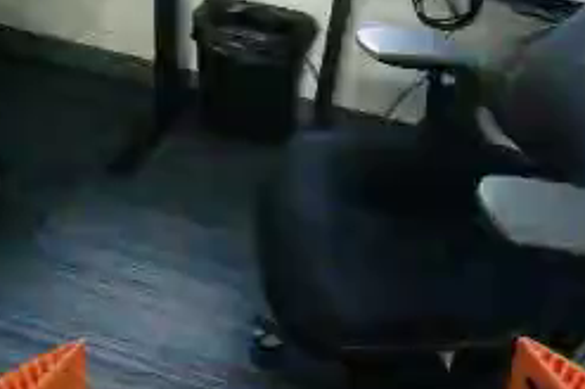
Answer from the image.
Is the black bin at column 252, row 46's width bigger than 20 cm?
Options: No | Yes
Yes
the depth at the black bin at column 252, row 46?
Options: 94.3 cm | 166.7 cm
166.7 cm
